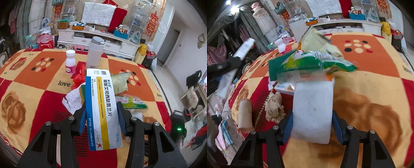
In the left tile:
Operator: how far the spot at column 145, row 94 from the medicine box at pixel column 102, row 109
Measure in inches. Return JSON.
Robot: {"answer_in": 14.1}
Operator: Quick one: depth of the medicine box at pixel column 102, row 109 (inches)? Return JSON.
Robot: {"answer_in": 4.0}
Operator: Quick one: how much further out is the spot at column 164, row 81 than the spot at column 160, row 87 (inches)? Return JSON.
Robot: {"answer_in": 11.6}
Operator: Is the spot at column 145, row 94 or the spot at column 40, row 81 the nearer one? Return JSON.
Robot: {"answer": "spot at column 40, row 81"}
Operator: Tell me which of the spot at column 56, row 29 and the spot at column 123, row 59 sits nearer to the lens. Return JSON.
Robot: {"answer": "spot at column 123, row 59"}
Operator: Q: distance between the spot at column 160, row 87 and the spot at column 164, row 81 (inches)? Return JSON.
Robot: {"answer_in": 21.8}
